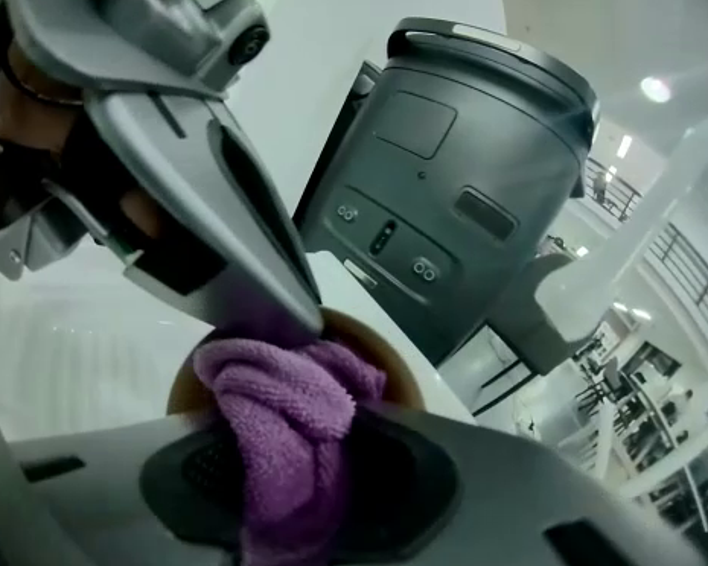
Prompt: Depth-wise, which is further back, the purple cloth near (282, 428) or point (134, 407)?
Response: point (134, 407)

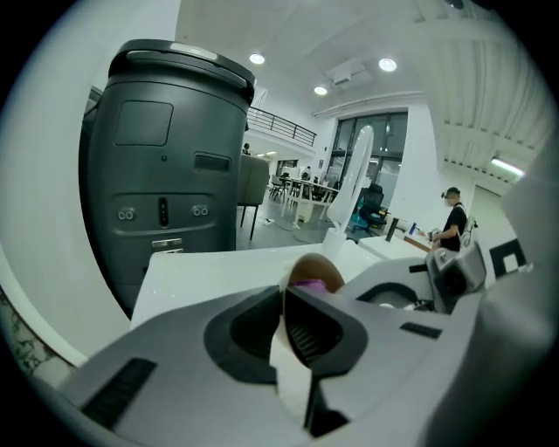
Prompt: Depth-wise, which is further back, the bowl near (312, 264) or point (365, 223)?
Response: point (365, 223)

